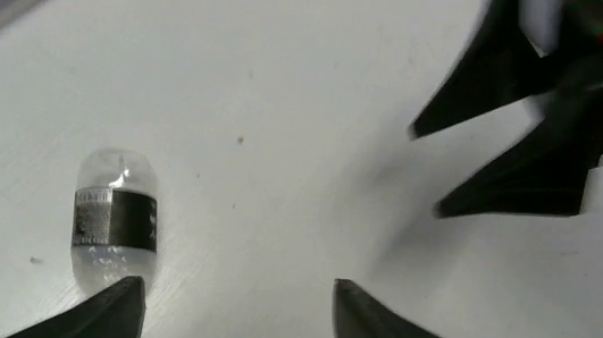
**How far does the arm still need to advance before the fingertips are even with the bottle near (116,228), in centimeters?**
13 cm.

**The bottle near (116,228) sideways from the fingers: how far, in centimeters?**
Left: 9 cm.

